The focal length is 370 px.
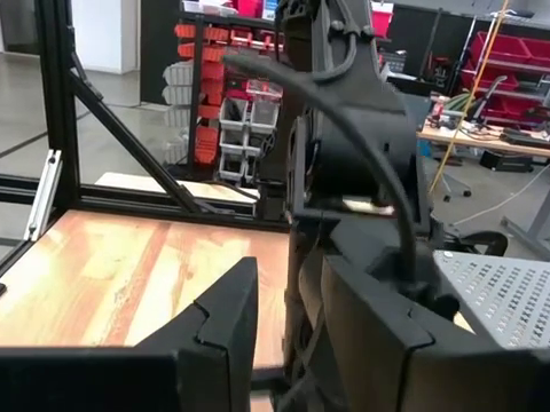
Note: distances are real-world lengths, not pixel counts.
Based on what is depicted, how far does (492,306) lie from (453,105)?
2788mm

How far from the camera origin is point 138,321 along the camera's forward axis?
42.9 cm

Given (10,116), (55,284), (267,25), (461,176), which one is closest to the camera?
(55,284)

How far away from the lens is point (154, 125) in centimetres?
384.5

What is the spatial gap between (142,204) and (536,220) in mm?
3104

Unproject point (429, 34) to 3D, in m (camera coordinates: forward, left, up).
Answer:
(4.504, -1.824, 2.035)

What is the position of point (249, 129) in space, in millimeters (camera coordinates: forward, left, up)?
(2275, 162, 467)

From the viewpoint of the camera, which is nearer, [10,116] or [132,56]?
[10,116]

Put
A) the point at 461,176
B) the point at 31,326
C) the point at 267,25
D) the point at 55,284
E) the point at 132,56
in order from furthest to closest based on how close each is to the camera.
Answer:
the point at 132,56 → the point at 461,176 → the point at 267,25 → the point at 55,284 → the point at 31,326

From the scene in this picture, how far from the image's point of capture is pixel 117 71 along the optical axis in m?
4.910

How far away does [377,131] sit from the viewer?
223 mm

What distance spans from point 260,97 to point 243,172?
0.477 metres

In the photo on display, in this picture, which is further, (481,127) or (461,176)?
(461,176)

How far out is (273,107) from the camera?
223.4 cm

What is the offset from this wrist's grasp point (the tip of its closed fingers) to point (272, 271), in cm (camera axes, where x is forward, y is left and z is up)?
(45.6, 0.9, -8.1)

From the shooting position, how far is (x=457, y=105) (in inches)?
109.25

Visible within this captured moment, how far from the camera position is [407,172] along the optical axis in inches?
8.79

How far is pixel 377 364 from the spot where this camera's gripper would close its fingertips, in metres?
0.044

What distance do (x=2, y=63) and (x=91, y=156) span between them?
3.635 meters

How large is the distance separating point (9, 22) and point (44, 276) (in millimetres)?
5923

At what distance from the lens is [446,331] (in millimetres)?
65

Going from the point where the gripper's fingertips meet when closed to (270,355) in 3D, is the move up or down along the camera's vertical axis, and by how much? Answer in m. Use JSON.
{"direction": "down", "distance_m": 0.150}

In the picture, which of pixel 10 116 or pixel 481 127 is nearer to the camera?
pixel 481 127

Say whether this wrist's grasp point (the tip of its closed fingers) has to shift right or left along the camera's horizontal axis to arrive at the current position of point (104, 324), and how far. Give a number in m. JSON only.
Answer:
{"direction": "left", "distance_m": 0.201}

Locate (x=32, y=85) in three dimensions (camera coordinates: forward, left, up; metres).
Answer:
(4.416, 3.024, 1.508)

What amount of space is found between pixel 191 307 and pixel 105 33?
221.66 inches

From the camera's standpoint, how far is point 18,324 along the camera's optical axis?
0.393 m
